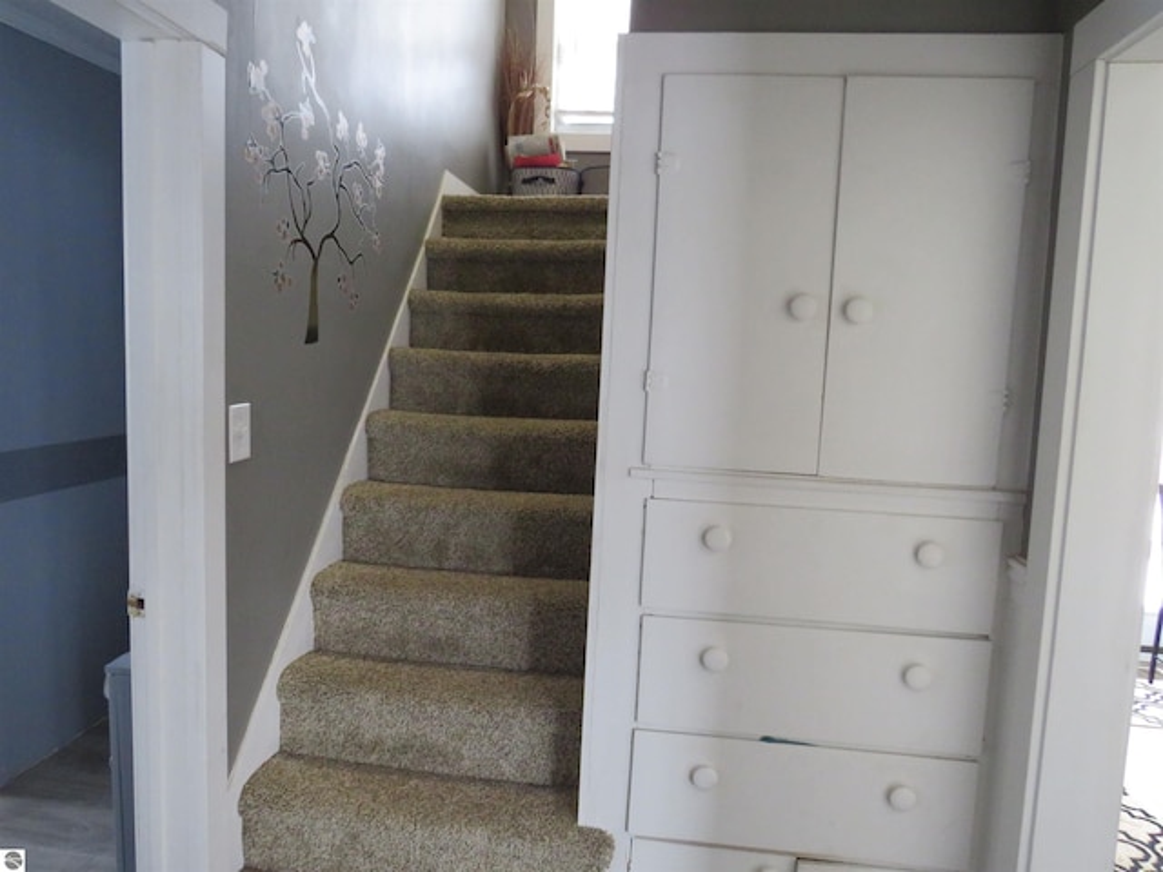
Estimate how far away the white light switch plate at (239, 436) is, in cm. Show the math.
Edge pixels: (238, 403), (239, 462)
Actual size: about 12.0 cm
Size in pixels = sqrt((239 - 238)^2 + (462 - 403)^2) = 59 px
Focal length: about 740 px
Depth = focal length * actual size / size in pixels = 740 * 12.0 / 59 = 150.5 cm
